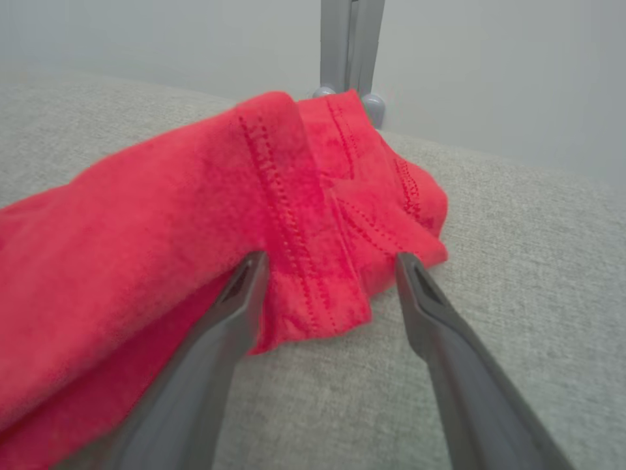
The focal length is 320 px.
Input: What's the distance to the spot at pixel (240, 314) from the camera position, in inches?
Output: around 3.1 in
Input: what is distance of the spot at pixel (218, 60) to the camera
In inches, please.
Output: around 19.2 in
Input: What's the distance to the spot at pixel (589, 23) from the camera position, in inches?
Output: around 12.6 in
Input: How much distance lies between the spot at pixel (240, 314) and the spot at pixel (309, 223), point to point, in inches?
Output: around 1.6 in
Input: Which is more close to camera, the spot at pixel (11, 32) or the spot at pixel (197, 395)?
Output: the spot at pixel (197, 395)
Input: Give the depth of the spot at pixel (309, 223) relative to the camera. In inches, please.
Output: around 4.2 in
